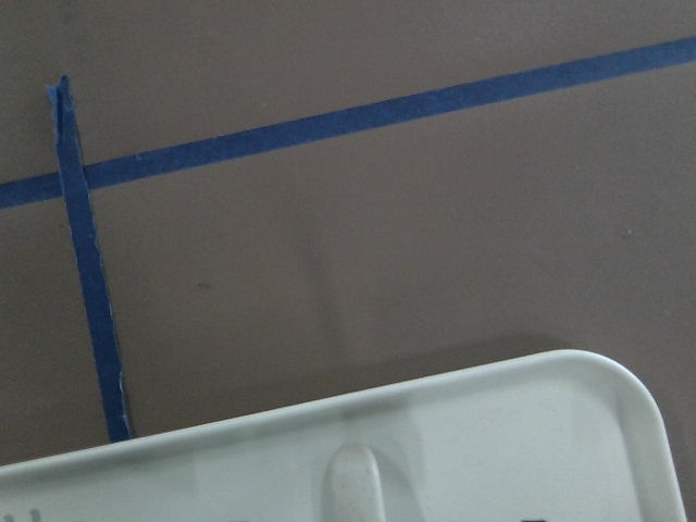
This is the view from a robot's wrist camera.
Q1. From the point at <141, 186>, how far is the point at <206, 168> in centimeters?
A1. 2.6cm

Q2. What's the camera's distance to the point at <206, 168> in centimeters?
A2. 19.6cm

Q3. The point at <500, 60> is how far from the camera in centimeters?
A3. 19.9cm

Q4. How far back from the lens is the point at <141, 186> in centimeters?
A4. 19.6cm

Q5. Measure the point at <249, 472> to the point at <345, 412>, straight line. I need it in centimeters.
A5. 4.1cm

Q6. Find the distance between the point at <517, 99> and the point at <500, 60>. I need it in centimeters.
A6. 1.7cm

Q7. The point at <517, 99> is how far from the camera in centimeters?
A7. 19.8cm

Q8. Tell me the distance from the viewpoint to the point at <249, 472>. I need it in centimeters.
A8. 18.7cm

